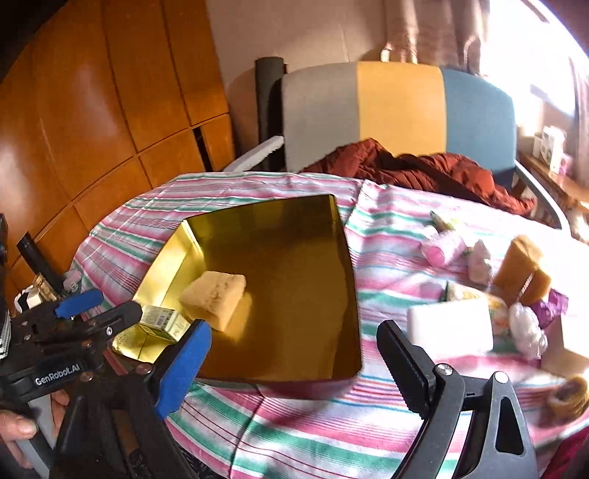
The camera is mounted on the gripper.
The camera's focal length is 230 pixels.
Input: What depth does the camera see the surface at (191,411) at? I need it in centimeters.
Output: That's 17.7 cm.
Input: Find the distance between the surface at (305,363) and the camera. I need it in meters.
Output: Depth: 0.210 m.
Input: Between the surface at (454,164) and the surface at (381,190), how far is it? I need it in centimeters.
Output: roughly 26.6 cm
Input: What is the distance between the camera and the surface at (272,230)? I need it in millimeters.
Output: About 383 mm.
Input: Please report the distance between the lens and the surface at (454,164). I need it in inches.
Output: I'd say 18.0 in.
